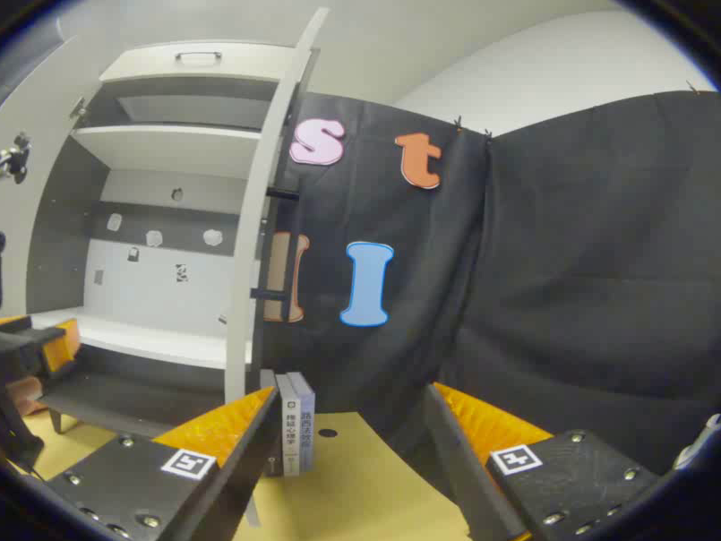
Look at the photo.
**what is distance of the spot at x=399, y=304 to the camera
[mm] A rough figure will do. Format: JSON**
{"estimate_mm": 985}

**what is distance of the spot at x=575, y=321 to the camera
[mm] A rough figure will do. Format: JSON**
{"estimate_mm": 665}

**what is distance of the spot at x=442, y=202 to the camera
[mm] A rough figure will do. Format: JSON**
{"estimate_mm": 1028}

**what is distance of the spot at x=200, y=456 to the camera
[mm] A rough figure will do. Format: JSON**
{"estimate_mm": 64}

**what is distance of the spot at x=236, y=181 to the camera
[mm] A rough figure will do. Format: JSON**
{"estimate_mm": 677}

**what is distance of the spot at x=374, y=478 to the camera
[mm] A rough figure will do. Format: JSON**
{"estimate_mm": 512}

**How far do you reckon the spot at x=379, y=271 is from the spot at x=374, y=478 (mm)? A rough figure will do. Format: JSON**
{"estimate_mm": 711}

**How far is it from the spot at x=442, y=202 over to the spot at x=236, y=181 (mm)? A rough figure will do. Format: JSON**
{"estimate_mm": 724}

